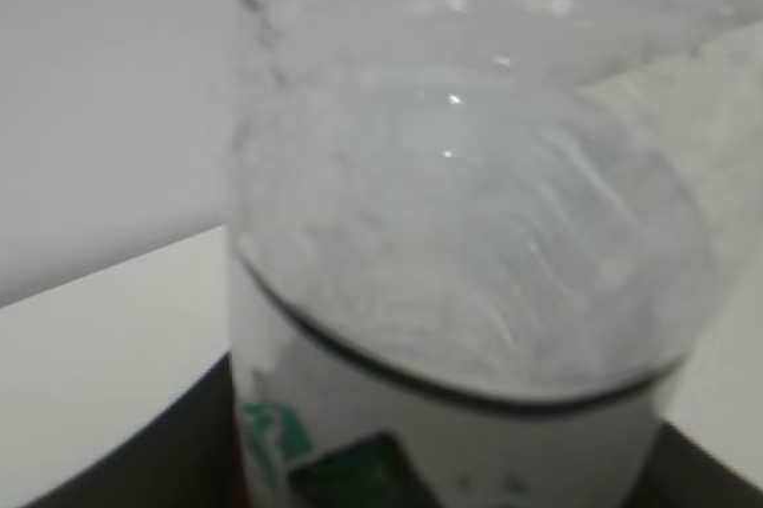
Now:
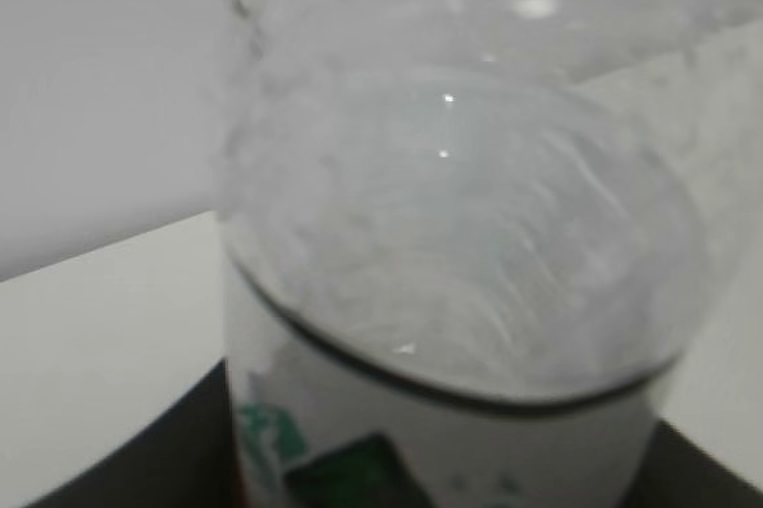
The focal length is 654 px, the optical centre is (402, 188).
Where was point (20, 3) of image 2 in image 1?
[49, 30]
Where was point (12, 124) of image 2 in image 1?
[44, 144]
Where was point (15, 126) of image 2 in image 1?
[47, 145]
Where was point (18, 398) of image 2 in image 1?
[59, 404]
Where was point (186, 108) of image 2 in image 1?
[208, 123]
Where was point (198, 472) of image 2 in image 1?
on the gripper
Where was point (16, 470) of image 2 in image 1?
[62, 473]
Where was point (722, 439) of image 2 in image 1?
[728, 435]
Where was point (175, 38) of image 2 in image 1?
[196, 57]
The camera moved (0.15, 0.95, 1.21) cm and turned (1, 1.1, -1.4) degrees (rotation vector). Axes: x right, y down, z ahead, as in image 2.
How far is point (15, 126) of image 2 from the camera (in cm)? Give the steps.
Same point in image 1: (47, 145)
Lens distortion: small
Without the rotation = (47, 145) rotated by (-1, -1.1, 1.4) degrees = (32, 147)
Shift in y = 147 - 126 = 21 px
Pixels from centre = 147 - 188 = -41 px
Depth = (focal length × move down - pixels from centre × move ahead) / shift = (654 × 0.95 - (-41) × 1.21) / 21 = (621.3 - (-49.61)) / 21 = 670.91 / 21 = 31.9 cm
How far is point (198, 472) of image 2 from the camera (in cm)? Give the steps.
Same point in image 1: it moves with the camera, so can't triangulate
Estimated depth ≈ 7.5 cm
